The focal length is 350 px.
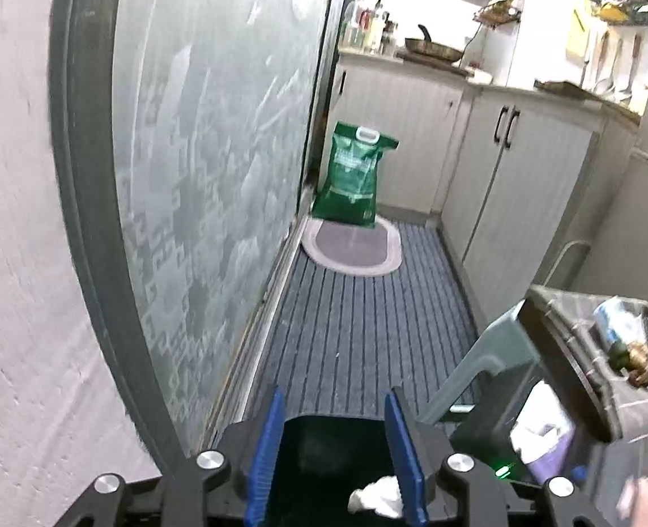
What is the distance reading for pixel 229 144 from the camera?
0.378 meters

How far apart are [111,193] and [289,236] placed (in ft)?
2.872

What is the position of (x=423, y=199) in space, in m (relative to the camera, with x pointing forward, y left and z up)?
(1.540, -0.454, 0.300)

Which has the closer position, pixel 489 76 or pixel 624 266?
pixel 624 266

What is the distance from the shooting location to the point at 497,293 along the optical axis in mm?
879

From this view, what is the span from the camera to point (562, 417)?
0.480 ft

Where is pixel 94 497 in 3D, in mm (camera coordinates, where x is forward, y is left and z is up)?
(52, 53, -50)

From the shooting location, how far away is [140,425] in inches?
8.31

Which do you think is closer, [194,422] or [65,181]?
[65,181]

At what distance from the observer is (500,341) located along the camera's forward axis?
350 millimetres

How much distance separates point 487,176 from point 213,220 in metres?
1.000

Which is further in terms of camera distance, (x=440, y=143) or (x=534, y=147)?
(x=440, y=143)

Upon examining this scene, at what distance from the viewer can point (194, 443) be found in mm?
399

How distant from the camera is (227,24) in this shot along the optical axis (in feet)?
0.893

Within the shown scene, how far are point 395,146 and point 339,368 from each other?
100.6cm

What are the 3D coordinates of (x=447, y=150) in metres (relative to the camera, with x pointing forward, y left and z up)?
(1.401, -0.529, 0.505)

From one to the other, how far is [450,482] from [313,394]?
696mm

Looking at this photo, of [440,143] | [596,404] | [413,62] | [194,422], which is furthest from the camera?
[440,143]

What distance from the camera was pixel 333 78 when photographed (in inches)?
52.64

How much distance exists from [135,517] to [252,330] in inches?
25.40

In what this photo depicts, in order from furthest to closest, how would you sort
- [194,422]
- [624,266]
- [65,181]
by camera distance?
[624,266] > [194,422] > [65,181]

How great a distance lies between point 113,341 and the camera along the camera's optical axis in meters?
0.187

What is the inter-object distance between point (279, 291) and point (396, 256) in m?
0.556
